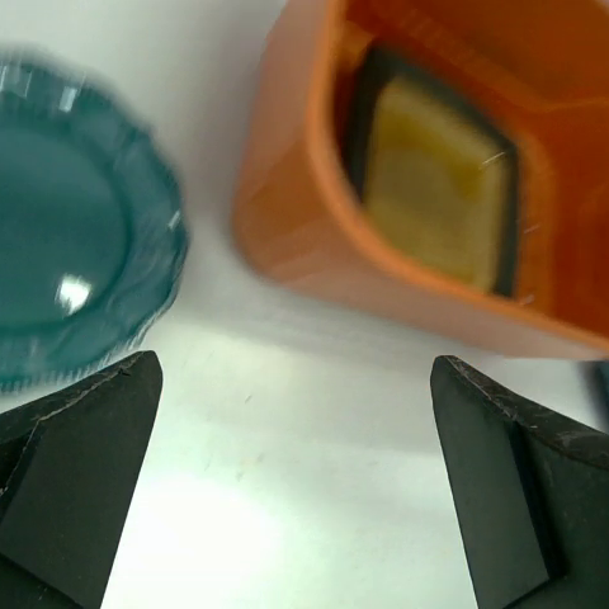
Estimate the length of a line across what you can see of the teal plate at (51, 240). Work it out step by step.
Actual size ≈ 19.7 cm
Edges: (51, 69), (51, 381)
Size in pixels = 381 − 69 = 312 px
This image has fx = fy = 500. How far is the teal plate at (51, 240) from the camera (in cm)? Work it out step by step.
Distance from the camera = focal length × actual size / size in pixels = 500 × 19.7 / 312 = 31.6 cm
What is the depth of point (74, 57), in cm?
33.9
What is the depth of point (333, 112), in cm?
39.7
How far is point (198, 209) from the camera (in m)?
0.370
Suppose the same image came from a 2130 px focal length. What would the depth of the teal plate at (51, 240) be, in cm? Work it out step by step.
Distance from the camera = focal length × actual size / size in pixels = 2130 × 19.7 / 312 = 134.5 cm
